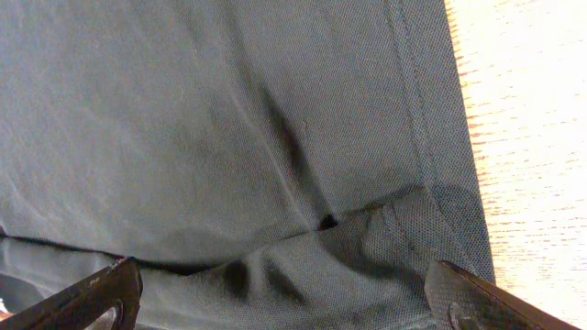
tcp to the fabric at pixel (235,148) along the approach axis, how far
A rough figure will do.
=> Approx. 8 cm.
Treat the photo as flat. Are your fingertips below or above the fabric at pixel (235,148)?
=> Below.
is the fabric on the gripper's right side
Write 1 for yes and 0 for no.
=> 0
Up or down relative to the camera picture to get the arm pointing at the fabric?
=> Up.
